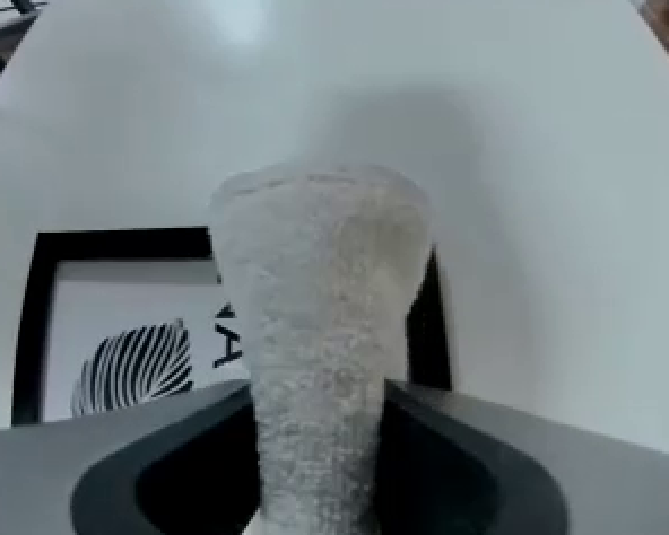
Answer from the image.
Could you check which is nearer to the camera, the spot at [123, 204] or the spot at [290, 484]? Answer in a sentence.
Pretty sure it's the spot at [290, 484].
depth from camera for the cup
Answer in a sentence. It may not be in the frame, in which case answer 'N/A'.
N/A
